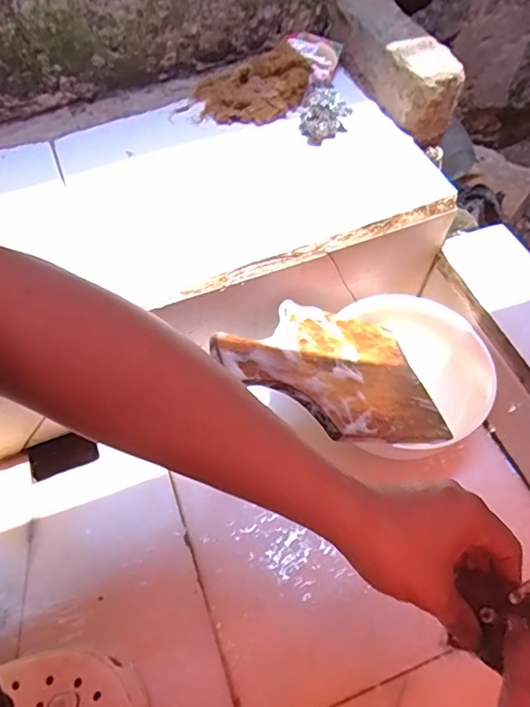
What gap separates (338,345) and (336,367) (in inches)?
1.56

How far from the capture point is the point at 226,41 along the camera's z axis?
0.642 m

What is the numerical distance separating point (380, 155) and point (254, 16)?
0.234 metres

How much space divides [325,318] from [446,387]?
0.178 meters

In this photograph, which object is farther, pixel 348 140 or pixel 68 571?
pixel 348 140

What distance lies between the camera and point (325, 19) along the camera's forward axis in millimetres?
658

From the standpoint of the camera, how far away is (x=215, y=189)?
0.651m

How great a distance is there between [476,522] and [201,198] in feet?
1.641

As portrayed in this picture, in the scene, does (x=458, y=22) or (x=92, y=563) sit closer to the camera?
(x=92, y=563)

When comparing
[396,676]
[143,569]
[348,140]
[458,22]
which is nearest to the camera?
[396,676]

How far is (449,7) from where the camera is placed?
717mm

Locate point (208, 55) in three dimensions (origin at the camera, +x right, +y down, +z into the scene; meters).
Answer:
(-0.073, -0.380, 0.647)

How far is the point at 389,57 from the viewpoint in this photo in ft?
1.916

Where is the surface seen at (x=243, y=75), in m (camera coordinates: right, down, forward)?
(-0.025, -0.331, 0.604)

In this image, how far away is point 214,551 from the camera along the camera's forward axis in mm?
561

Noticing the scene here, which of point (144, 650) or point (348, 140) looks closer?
point (144, 650)

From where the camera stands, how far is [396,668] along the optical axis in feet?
1.640

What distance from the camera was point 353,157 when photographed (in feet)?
2.042

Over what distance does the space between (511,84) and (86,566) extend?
0.962m

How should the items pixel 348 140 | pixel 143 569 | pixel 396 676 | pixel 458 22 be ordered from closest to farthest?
1. pixel 396 676
2. pixel 143 569
3. pixel 348 140
4. pixel 458 22

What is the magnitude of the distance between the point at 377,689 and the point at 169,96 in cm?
71.1

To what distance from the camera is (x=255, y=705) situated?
0.485 meters

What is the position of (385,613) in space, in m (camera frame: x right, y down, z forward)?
(0.123, 0.267, 0.521)
